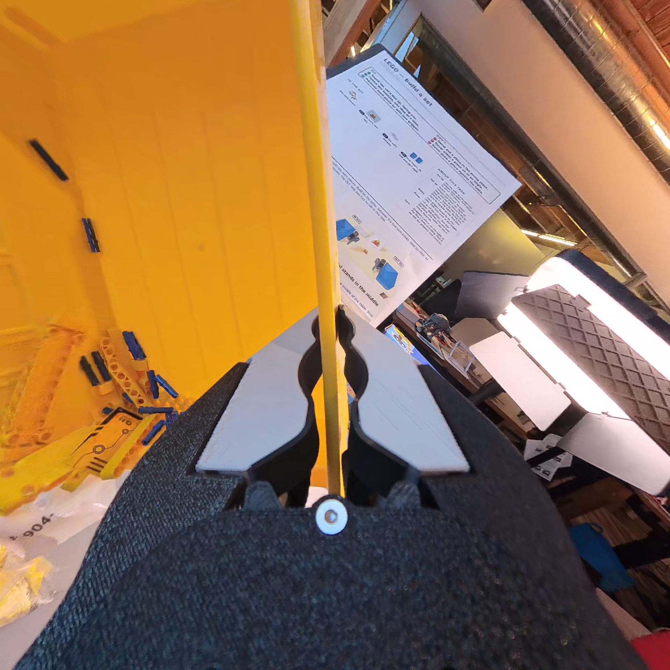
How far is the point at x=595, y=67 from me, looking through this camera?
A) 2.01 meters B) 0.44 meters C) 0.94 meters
A)

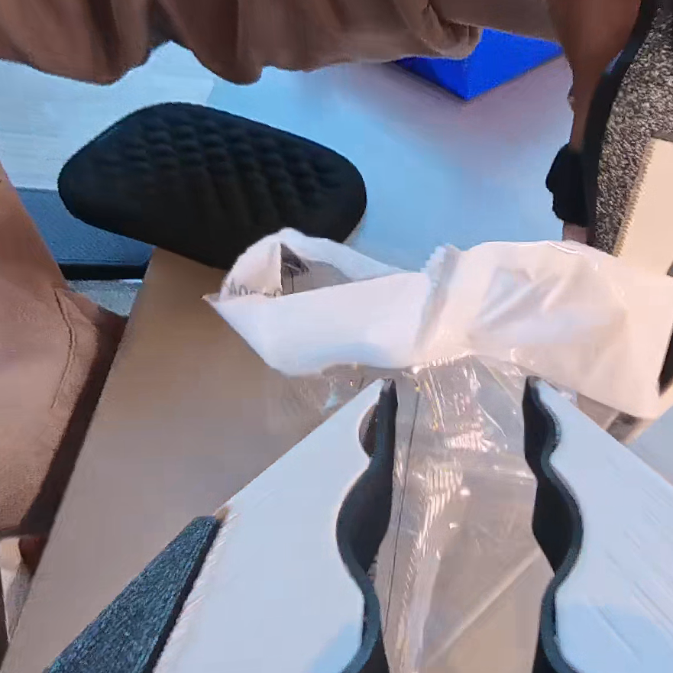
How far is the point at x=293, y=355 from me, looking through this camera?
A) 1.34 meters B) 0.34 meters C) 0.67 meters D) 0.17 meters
D)

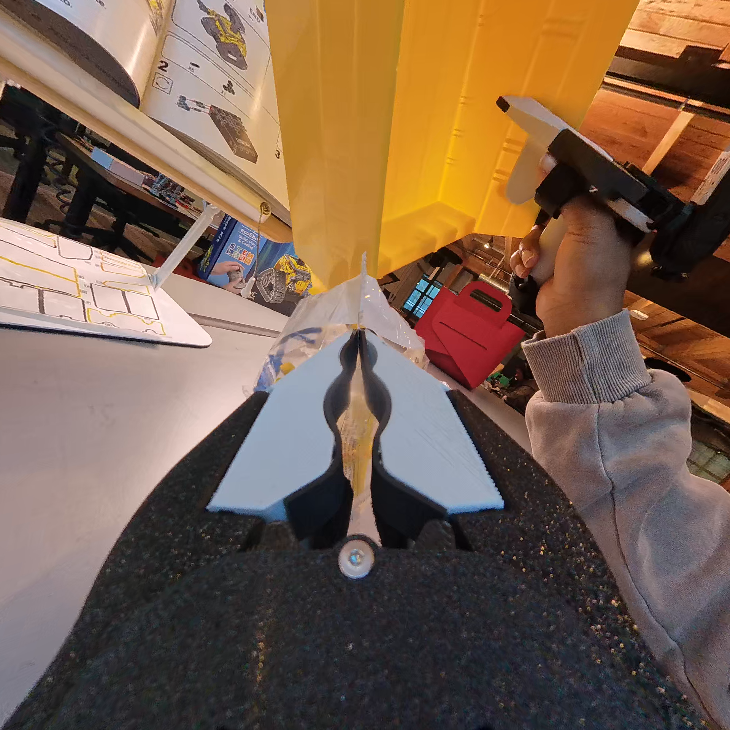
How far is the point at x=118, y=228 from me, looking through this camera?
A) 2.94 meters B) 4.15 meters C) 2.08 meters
C)

